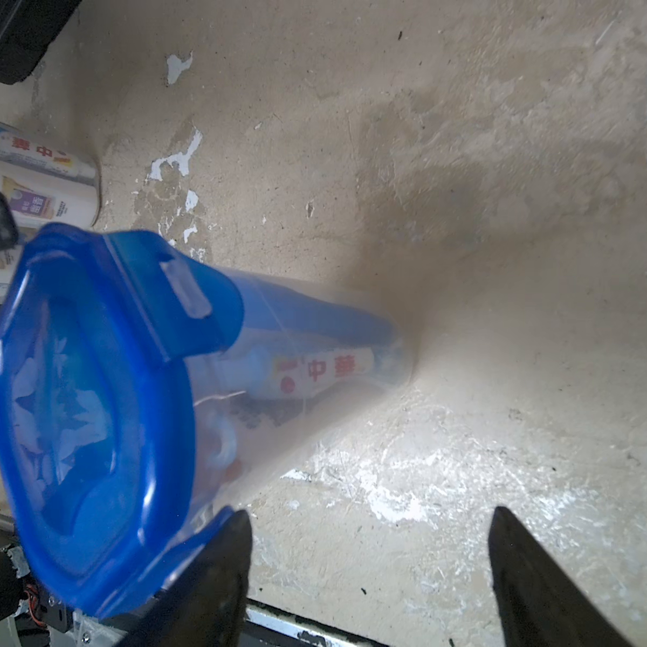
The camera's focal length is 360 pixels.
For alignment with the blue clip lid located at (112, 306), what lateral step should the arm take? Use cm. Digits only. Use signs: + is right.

-5.2

